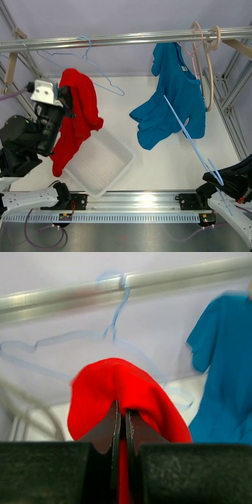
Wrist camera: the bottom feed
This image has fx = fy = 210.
**Say the depth of the cloth seen at (116, 383).
A. 21.3 cm
B. 13.5 cm**
B

**In terms of depth, which comes first from the camera: point (62, 406) or point (20, 342)?
A. point (62, 406)
B. point (20, 342)**
B

**How far does the camera sit from point (224, 331)?
A. 112.7 cm
B. 57.0 cm
C. 28.8 cm**
B

